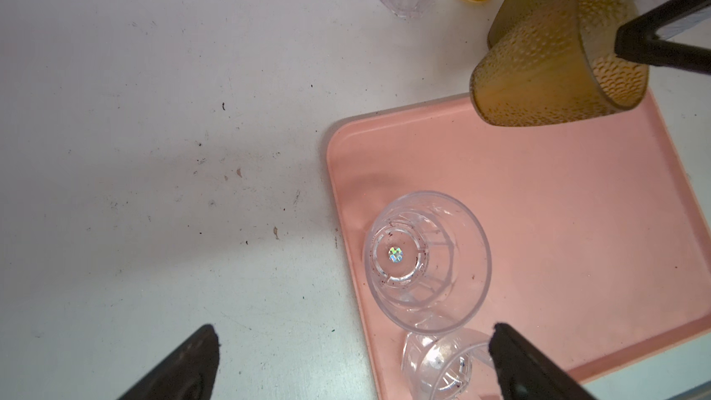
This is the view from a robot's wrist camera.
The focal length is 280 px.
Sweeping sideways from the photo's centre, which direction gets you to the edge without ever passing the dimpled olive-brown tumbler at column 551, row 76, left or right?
left
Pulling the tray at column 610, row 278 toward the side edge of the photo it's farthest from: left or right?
left
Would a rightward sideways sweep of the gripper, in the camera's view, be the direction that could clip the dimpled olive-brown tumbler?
yes
